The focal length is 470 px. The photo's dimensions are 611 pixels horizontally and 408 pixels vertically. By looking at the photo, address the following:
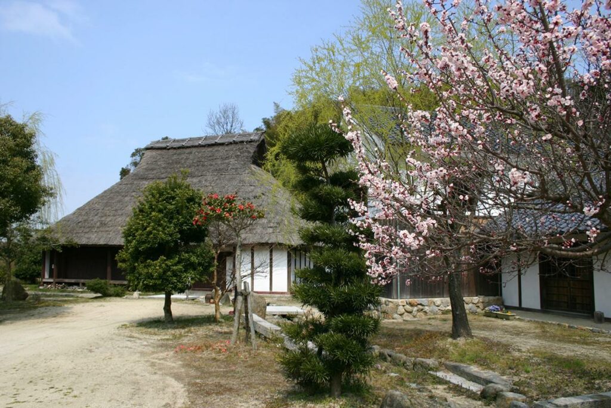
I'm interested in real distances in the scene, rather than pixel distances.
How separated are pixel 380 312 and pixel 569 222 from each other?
7.90 metres

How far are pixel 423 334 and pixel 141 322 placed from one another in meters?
7.14

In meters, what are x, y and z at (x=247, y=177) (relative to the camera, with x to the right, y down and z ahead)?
(-2.69, -1.24, 21.84)

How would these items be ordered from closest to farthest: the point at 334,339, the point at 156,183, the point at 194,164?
1. the point at 334,339
2. the point at 156,183
3. the point at 194,164

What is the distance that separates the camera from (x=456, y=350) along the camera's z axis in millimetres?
8680

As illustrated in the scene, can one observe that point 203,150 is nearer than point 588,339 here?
No

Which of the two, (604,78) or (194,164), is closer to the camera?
(604,78)

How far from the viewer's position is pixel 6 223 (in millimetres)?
13211

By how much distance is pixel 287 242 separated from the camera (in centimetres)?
1452

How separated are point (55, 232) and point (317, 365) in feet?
63.3

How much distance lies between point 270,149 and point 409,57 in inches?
364

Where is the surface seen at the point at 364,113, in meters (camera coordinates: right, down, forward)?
(1.28, -1.98, 10.29)

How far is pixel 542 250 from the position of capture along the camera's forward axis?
447cm

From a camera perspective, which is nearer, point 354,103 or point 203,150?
point 354,103

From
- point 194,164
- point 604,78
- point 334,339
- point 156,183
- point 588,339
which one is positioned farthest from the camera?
point 194,164

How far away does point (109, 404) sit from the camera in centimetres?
577

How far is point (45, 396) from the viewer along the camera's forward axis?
601 centimetres

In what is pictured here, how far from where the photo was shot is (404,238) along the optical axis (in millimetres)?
5238

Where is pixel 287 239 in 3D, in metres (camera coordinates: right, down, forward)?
(-0.57, 1.13, 14.91)

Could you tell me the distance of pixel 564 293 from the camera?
12930 millimetres

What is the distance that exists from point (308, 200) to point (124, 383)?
3.69 metres

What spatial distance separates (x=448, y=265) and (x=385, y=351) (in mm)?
2436

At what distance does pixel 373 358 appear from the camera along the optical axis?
578cm
